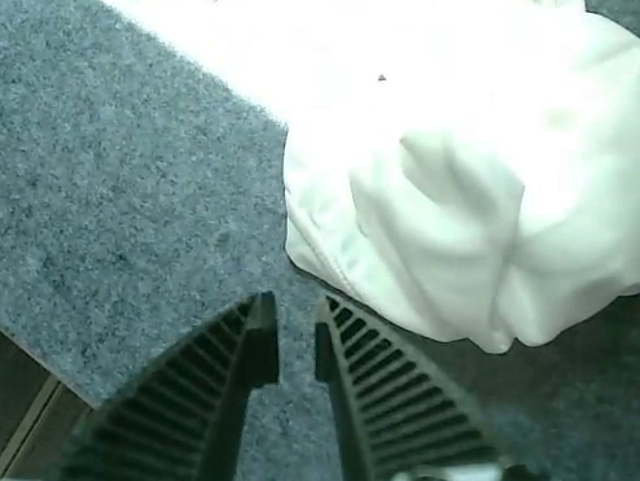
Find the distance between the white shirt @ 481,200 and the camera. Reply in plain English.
From where the picture was taken, the white shirt @ 481,200 is about 21.1 centimeters away.
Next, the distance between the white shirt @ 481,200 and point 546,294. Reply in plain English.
The 3D distance between the white shirt @ 481,200 and point 546,294 comes to 4.6 centimeters.
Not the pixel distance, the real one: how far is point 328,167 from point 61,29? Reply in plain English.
As the crow flies, point 328,167 to point 61,29 is 17.6 centimeters.
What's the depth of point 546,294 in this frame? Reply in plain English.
In this image, the depth of point 546,294 is roughly 22.4 centimeters.
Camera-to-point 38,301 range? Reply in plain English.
The camera sees point 38,301 at a depth of 32.6 centimeters.
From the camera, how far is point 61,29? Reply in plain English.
In this image, the depth of point 61,29 is roughly 31.7 centimeters.
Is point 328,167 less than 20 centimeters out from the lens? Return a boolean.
False
